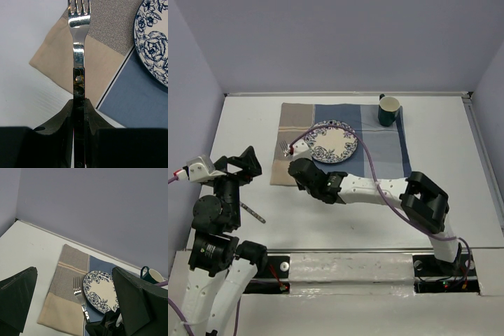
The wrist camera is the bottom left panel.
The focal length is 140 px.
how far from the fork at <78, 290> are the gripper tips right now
40.7 cm
